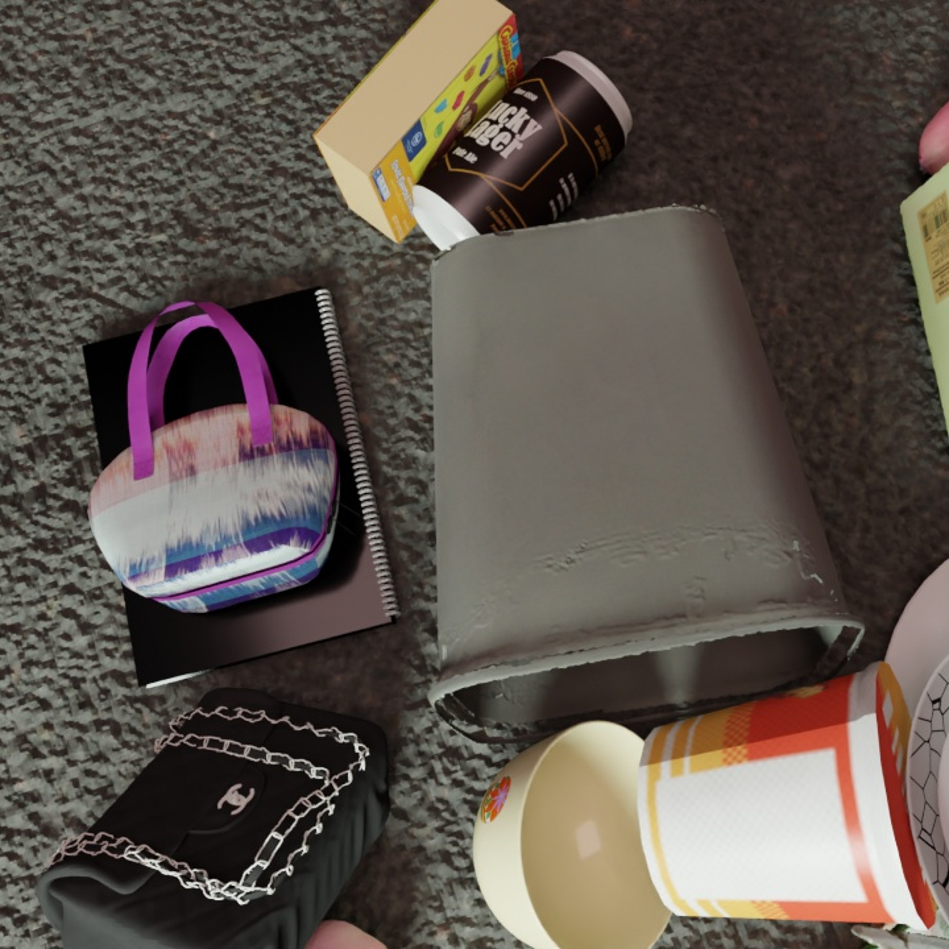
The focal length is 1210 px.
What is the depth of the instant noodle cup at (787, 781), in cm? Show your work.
Opposite edges: (638, 801), (906, 801)
True size ≈ 13.3 cm
Size in the image = 906 − 638 = 268 px
Distance = focal length × true size ÷ size in the image = 1210 × 13.3 ÷ 268 = 60.0 cm
